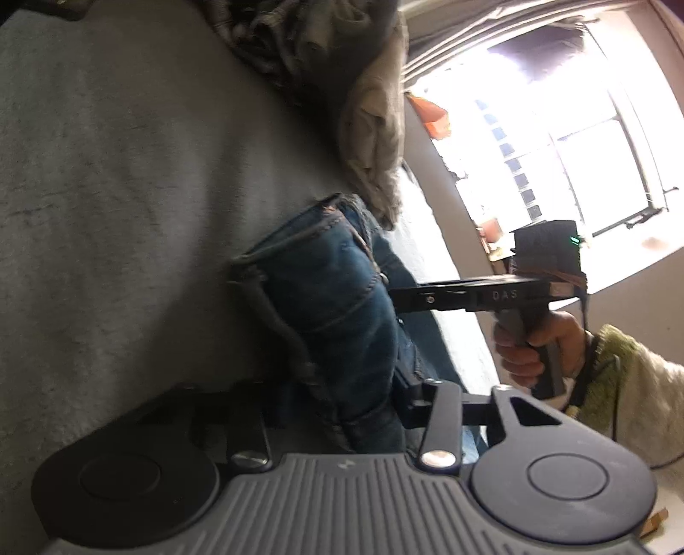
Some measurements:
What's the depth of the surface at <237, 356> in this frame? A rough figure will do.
12cm
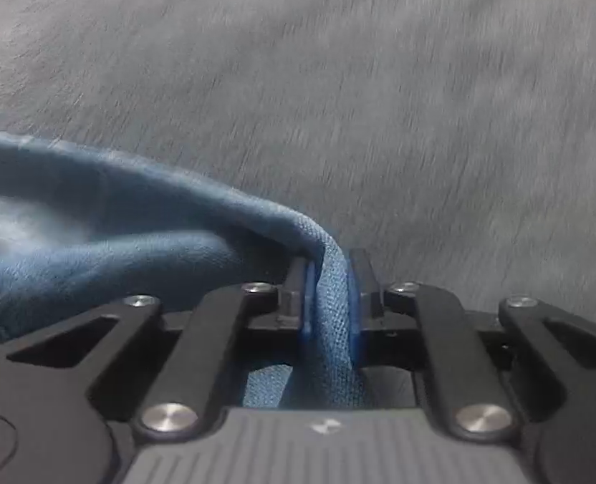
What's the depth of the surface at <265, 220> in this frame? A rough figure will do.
16cm
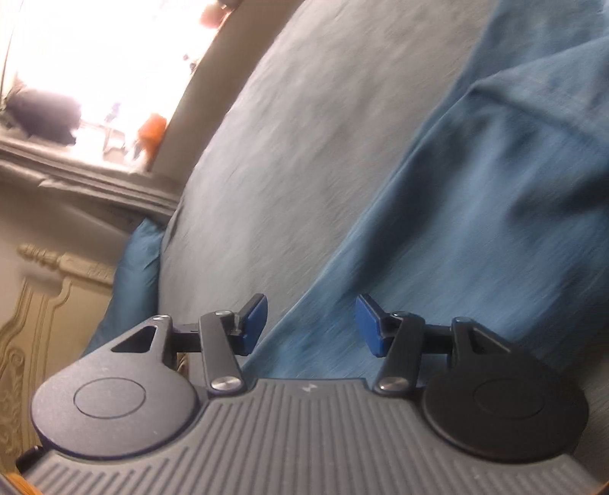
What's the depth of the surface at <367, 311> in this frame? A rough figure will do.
11cm
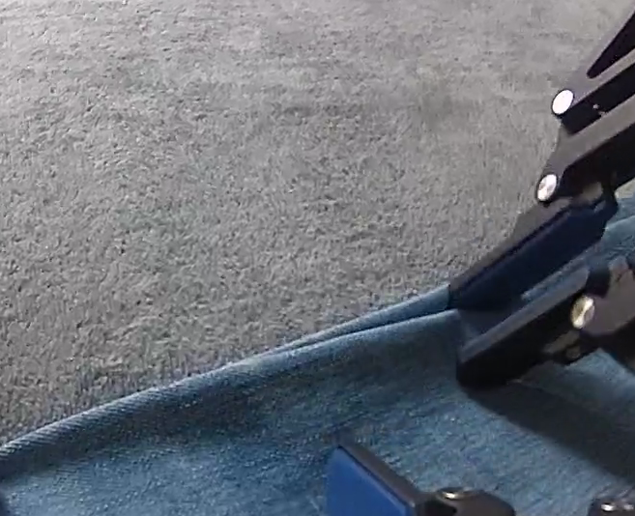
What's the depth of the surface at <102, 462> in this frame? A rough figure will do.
15cm
